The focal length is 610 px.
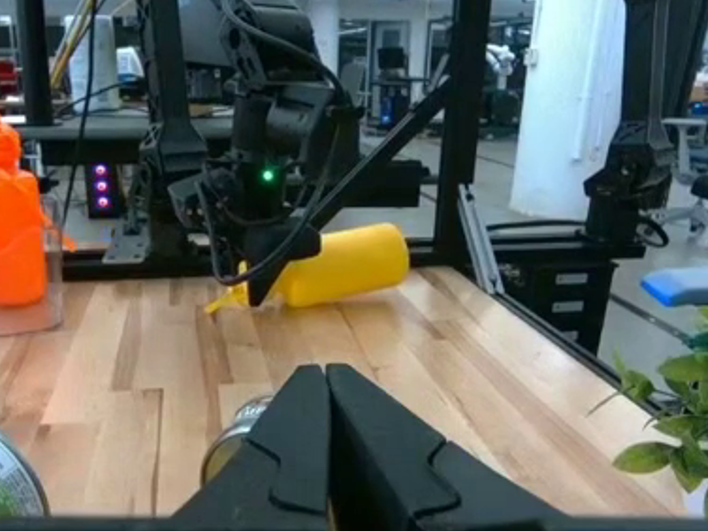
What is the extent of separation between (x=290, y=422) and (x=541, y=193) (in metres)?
3.85

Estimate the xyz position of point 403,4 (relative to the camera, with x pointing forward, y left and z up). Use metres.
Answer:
(4.015, -0.304, 1.668)

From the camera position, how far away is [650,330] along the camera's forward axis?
104.31 inches

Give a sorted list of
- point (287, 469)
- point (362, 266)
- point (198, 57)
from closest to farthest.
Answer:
point (287, 469) → point (362, 266) → point (198, 57)

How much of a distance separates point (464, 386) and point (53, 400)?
0.33 metres

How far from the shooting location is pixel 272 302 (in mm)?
667

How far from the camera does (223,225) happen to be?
0.56 m

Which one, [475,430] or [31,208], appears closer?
[475,430]

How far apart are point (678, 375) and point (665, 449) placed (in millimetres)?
41

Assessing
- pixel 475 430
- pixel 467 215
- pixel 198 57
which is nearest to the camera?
pixel 475 430

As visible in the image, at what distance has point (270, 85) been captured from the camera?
52.3 centimetres

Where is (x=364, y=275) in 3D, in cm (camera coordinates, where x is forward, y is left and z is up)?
(66.7, -0.9, -1.2)

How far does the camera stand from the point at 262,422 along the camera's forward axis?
8.0 cm

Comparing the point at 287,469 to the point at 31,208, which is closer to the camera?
the point at 287,469

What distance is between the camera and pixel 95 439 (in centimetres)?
39.9

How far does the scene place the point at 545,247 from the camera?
0.85 metres

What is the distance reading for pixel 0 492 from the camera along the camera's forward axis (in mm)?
246

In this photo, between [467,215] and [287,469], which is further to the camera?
[467,215]

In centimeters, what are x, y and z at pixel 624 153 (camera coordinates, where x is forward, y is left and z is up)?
(86.0, -35.1, 14.7)

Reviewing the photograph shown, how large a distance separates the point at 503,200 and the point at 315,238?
353.2 centimetres

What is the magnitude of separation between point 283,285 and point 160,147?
0.21m

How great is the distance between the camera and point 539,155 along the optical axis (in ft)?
12.25

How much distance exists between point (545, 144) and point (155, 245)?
332.6 centimetres
